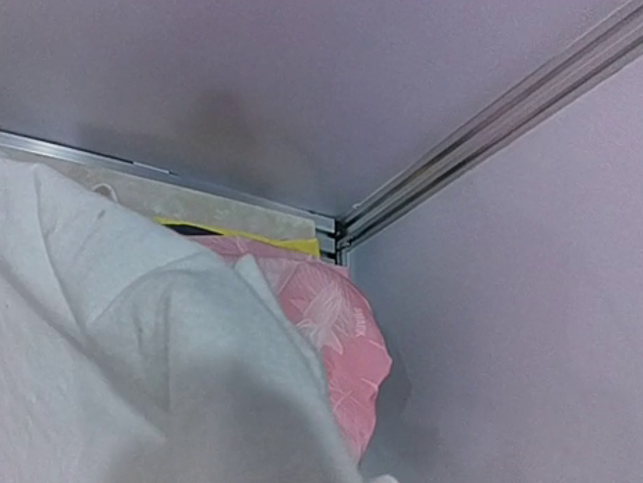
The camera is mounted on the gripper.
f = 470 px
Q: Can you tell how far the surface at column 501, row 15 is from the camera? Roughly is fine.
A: 34 cm.
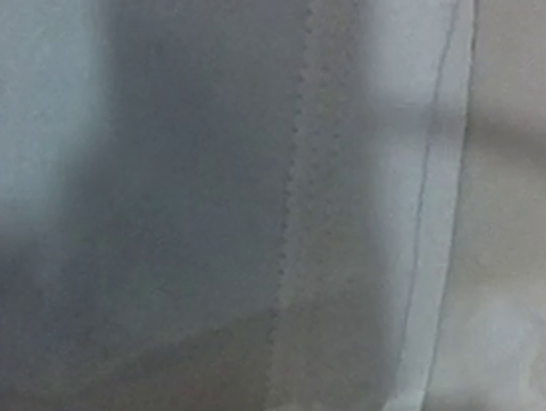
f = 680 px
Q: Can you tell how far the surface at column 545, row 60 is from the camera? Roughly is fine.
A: 10 cm.
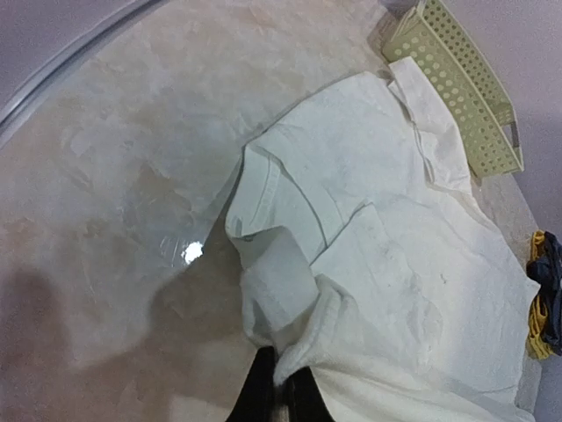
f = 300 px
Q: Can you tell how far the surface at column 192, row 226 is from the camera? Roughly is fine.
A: 19 cm.
